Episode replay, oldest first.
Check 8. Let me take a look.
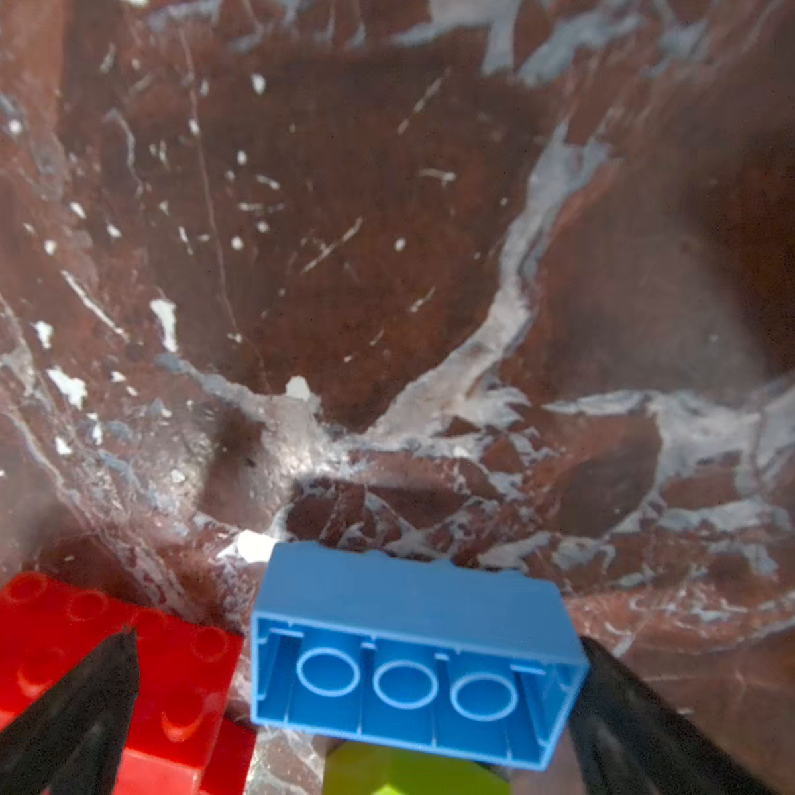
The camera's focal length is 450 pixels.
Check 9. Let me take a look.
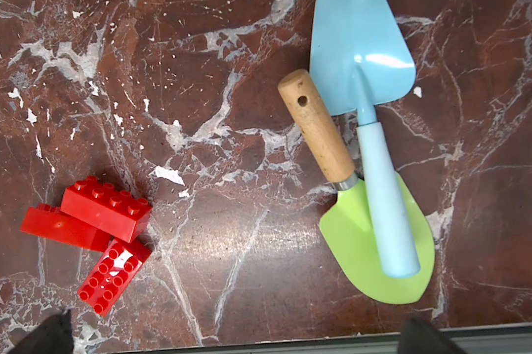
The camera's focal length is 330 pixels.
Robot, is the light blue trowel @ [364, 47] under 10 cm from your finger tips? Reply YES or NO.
NO.
